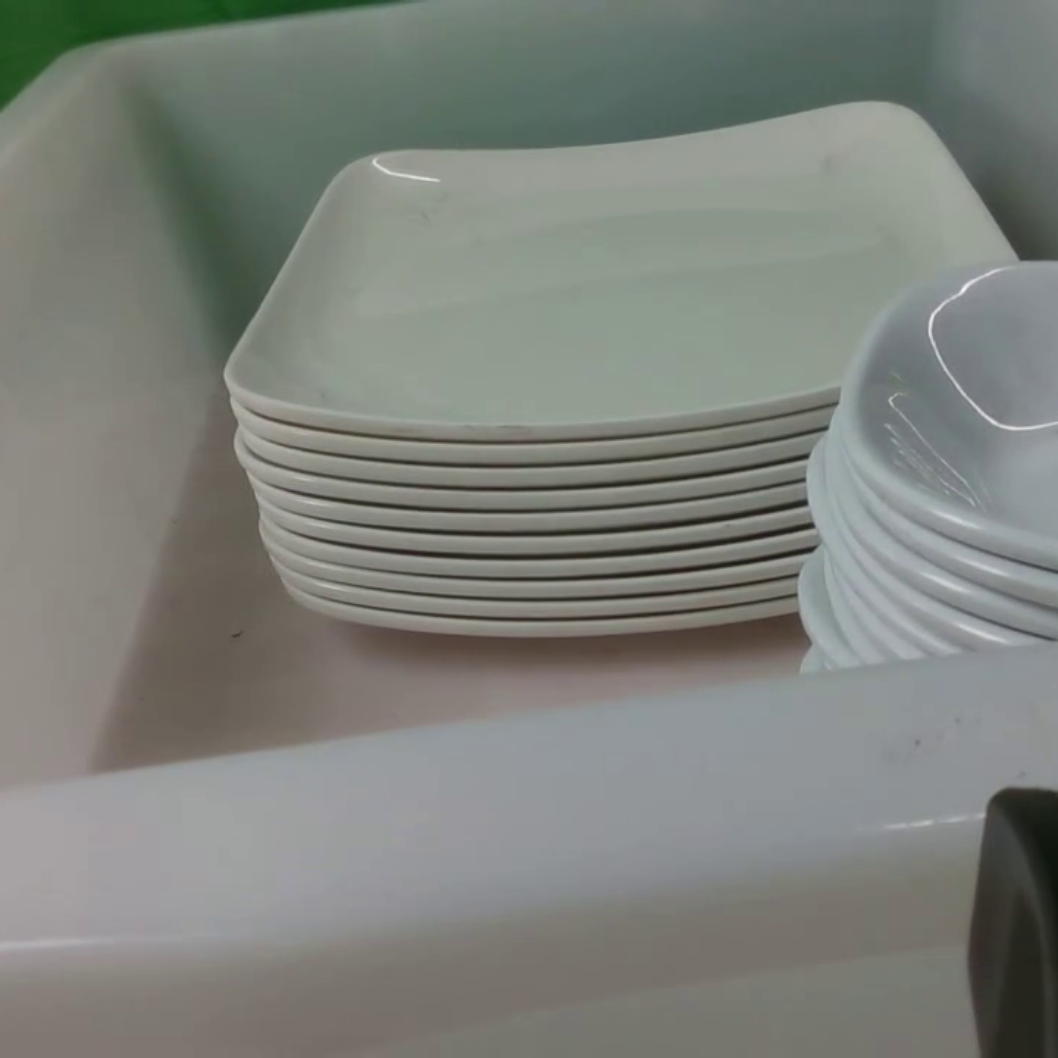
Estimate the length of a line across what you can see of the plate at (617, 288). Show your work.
Actual span ≈ 23.6 cm
Opposite edges: (252, 321), (1006, 242)
Span in pixels = √((1006 − 252)² + (321 − 242)²) = 758 px
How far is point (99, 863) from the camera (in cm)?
13.5
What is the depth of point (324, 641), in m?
0.413
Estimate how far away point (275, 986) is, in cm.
13.0
